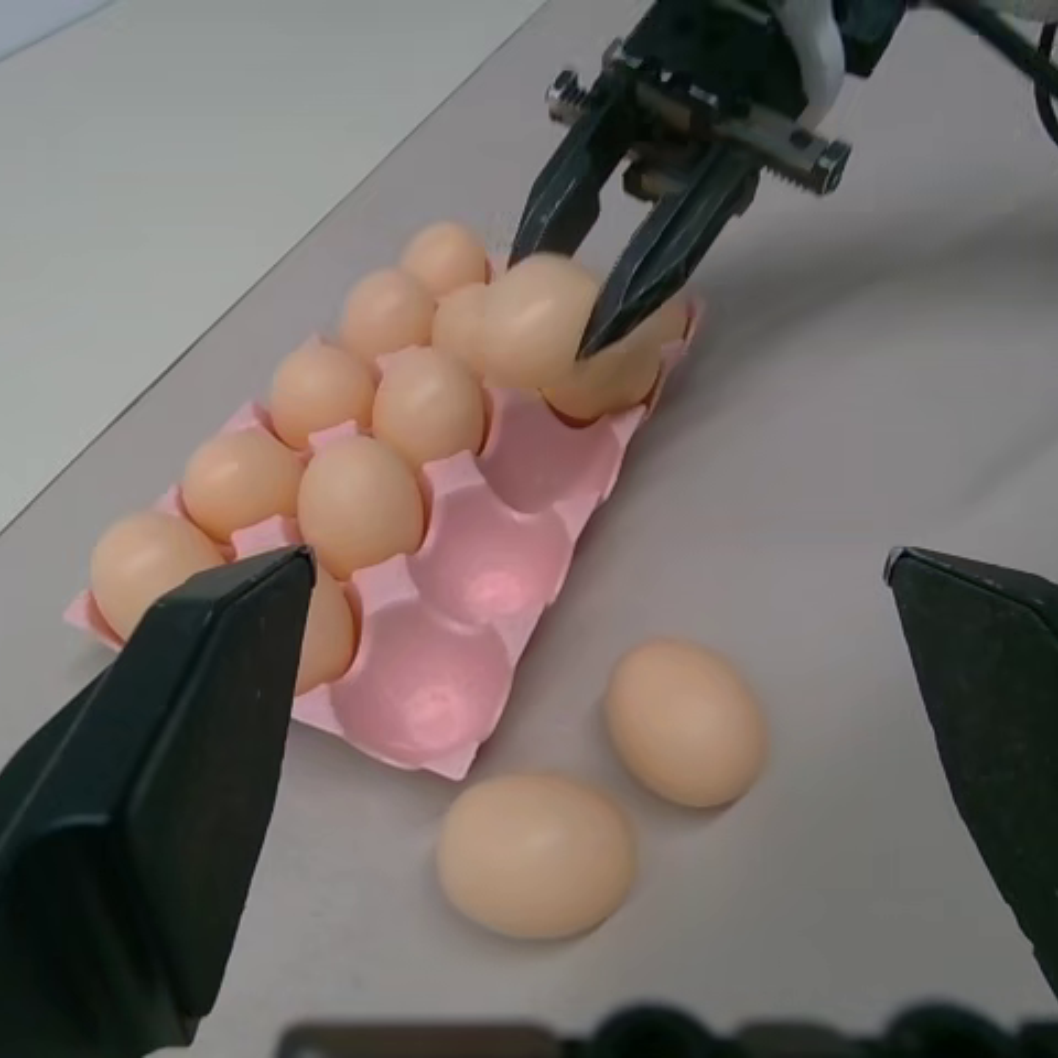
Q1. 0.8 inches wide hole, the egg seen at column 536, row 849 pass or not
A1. no

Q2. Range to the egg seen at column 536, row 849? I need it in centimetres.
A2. Close to 19.8 centimetres.

